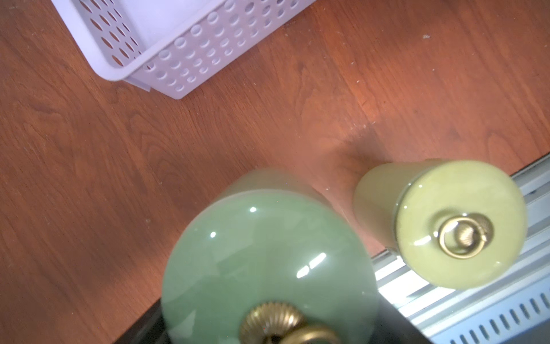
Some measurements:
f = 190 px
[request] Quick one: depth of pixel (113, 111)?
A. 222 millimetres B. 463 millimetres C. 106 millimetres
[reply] A
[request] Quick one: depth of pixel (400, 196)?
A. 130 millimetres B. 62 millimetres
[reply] A
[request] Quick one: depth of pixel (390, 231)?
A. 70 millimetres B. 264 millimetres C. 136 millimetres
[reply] C
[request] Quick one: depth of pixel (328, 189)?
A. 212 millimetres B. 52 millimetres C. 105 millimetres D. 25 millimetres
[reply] A
